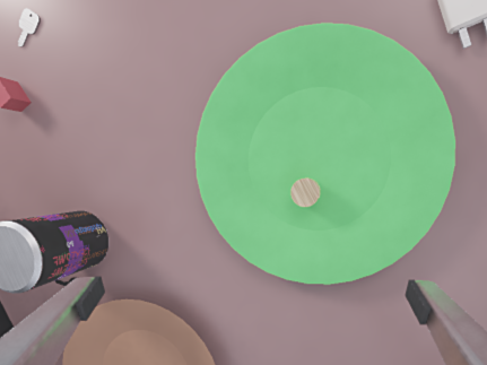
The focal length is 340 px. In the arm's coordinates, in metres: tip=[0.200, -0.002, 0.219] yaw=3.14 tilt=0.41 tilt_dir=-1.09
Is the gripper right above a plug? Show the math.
Plug: at (468, 2)
Where the gripper would land: (313, 208)
Gap right in the image ≈ 0.138 m
Gap up in the image ≈ 0.194 m
Image right, in the arm's axes = (cos(yaw), sin(yaw)) = (cos(3.14), sin(3.14)) = (-1.000, 0.002)
Image up, in the arm's axes = (-sin(yaw), cos(yaw)) = (-0.002, -1.000)
Move = gap right × image right + gap up × image up = 0.138 × (-1.000, 0.002) + 0.194 × (-0.002, -1.000) = (-0.138, -0.194) m
Target = tip + move = (0.200, -0.002) + (-0.138, -0.194) = (0.062, -0.196) m
Distance to move = √((-0.138)² + (-0.194)²) = 0.238 m
Lined up (within 0.02 m)? 0.238 ≥ 0.02, so no
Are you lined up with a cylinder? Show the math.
Cylinder: at (305, 192)
Where the gripper would land: (313, 208)
Gap right in the image ≈ -0.007 m
Gap up in the image ≈ 0.018 m
Image right, in the arm's axes = (cos(yaw), sin(yaw)) = (cos(3.14), sin(3.14)) = (-1.000, 0.002)
Image up, in the arm's axes = (-sin(yaw), cos(yaw)) = (-0.002, -1.000)
Move = gap right × image right + gap up × image up = -0.007 × (-1.000, 0.002) + 0.018 × (-0.002, -1.000) = (0.007, -0.018) m
Target = tip + move = (0.200, -0.002) + (0.007, -0.018) = (0.207, -0.020) m
Distance to move = √(0.007² + (-0.018)²) = 0.019 m
Lined up (within 0.02 m)? 0.019 < 0.02, so yes
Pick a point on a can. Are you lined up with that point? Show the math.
Can: at (42, 249)
Where the gripper would land: (313, 208)
Gap right in the image ≈ -0.258 m
Gap up in the image ≈ -0.037 m
Image right, in the arm's axes = (cos(yaw), sin(yaw)) = (cos(3.14), sin(3.14)) = (-1.000, 0.002)
Image up, in the arm's axes = (-sin(yaw), cos(yaw)) = (-0.002, -1.000)
Move = gap right × image right + gap up × image up = -0.258 × (-1.000, 0.002) + (-0.037) × (-0.002, -1.000) = (0.258, 0.036) m
Target = tip + move = (0.200, -0.002) + (0.258, 0.036) = (0.458, 0.034) m
Distance to move = √(0.258² + 0.036²) = 0.260 m
Lined up (within 0.02 m)? 0.260 ≥ 0.02, so no
